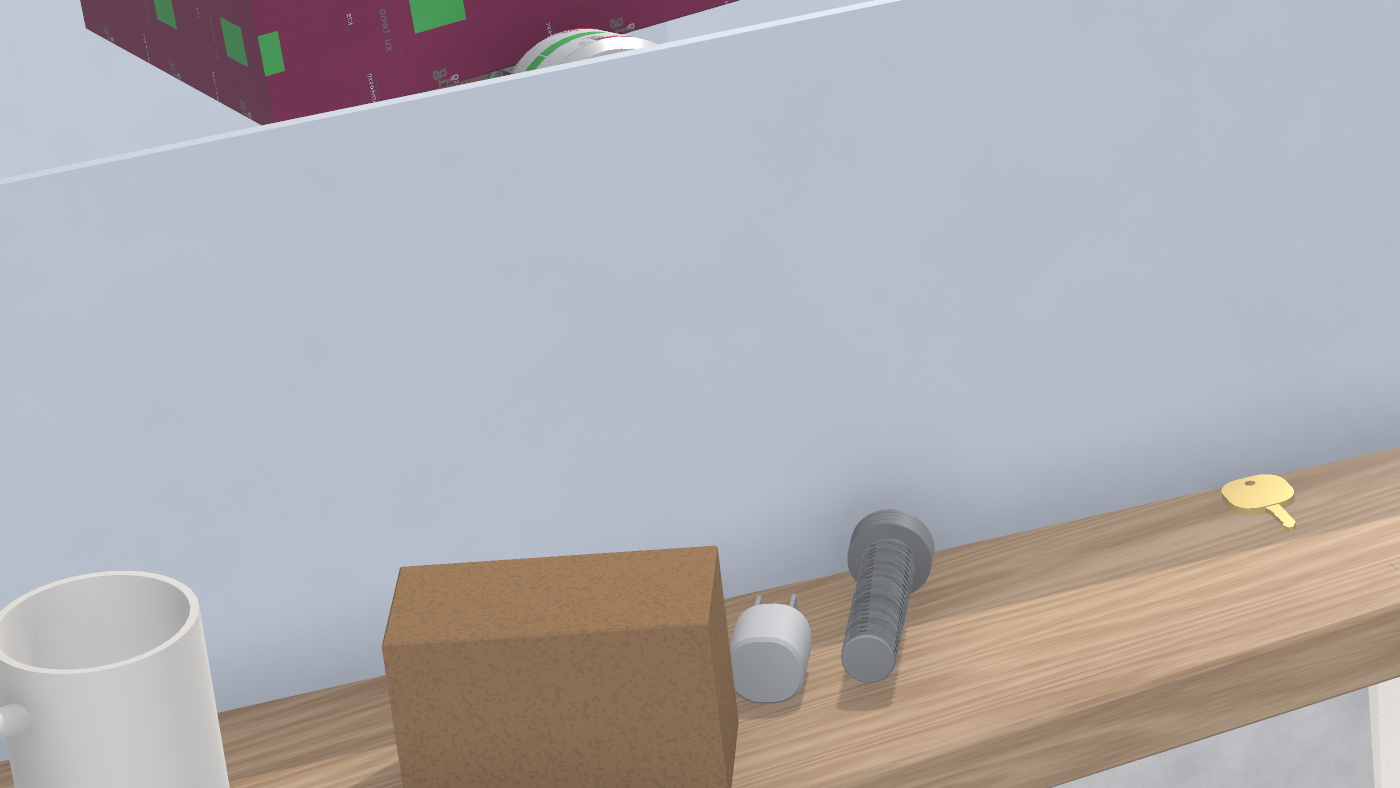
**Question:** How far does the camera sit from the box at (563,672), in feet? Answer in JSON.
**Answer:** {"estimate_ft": 6.2}

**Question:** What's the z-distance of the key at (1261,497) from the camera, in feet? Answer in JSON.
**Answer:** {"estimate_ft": 6.7}

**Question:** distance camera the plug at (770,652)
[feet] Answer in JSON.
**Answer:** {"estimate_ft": 6.4}

